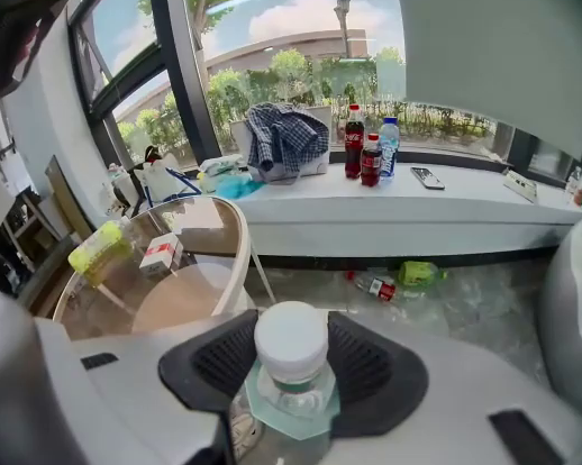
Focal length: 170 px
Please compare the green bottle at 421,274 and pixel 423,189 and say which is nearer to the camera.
Pixel 423,189.

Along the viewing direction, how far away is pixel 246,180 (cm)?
61.9cm.

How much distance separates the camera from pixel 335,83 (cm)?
53.0cm.

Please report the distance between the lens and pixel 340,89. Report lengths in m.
0.543m.

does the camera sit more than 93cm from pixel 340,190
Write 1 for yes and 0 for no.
0

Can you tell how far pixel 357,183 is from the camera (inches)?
20.2in.

